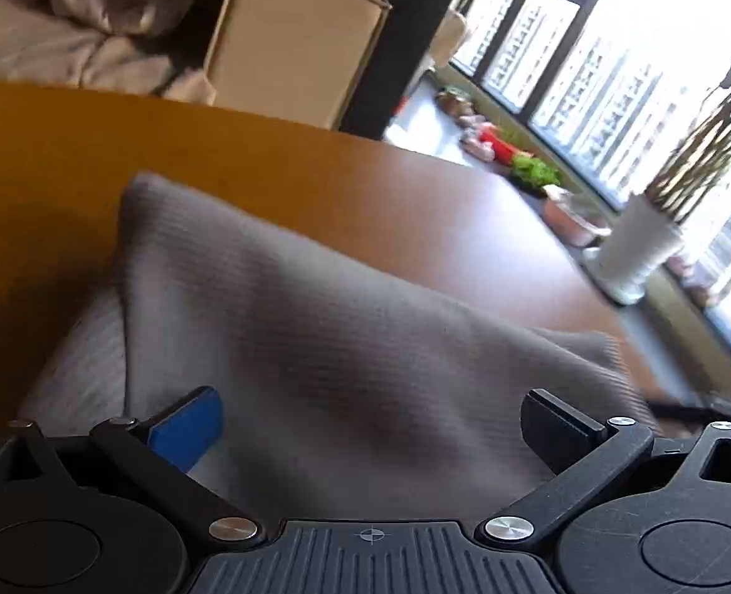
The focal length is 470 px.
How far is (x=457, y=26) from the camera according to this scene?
1.420 m

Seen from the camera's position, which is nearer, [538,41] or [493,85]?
[538,41]

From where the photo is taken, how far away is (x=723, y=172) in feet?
4.427

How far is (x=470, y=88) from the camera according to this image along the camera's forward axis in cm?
314.2

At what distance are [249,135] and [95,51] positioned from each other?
1.427 ft

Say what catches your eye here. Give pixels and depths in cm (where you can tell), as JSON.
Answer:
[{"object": "white potted plant", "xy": [639, 254], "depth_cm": 160.4}, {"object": "wooden table", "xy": [24, 192], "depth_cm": 21.2}, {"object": "grey-and-white striped garment", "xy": [344, 342]}]

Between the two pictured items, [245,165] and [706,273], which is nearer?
[245,165]

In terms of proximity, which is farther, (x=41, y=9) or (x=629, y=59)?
(x=629, y=59)

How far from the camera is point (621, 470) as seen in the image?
7.6cm

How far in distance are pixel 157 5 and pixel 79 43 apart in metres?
0.137

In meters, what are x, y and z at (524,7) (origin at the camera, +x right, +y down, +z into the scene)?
(1.128, -2.038, 2.703)

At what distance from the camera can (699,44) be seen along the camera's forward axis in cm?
162.9

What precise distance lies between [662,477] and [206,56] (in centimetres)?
70.8

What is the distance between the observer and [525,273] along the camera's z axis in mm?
384

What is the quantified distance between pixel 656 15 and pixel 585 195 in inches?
44.93

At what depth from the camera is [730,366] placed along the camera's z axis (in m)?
1.459

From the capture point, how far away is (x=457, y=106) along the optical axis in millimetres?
2849

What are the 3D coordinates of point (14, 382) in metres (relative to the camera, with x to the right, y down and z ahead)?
(-0.137, 0.035, 0.143)
